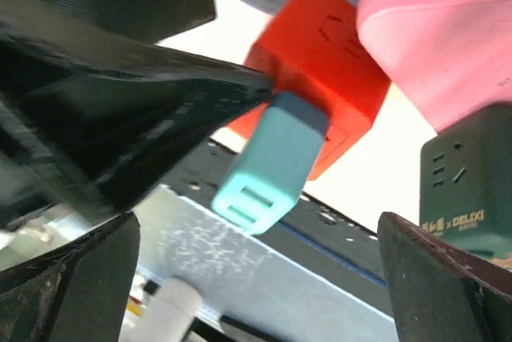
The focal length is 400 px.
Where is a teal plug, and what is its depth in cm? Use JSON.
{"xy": [257, 196], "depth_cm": 14.6}
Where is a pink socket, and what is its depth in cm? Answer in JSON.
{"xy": [485, 7], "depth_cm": 12.2}
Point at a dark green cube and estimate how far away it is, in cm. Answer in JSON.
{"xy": [504, 192], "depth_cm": 15.0}
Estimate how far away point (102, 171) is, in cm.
12.9
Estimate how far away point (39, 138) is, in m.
0.104
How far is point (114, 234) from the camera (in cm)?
12.0
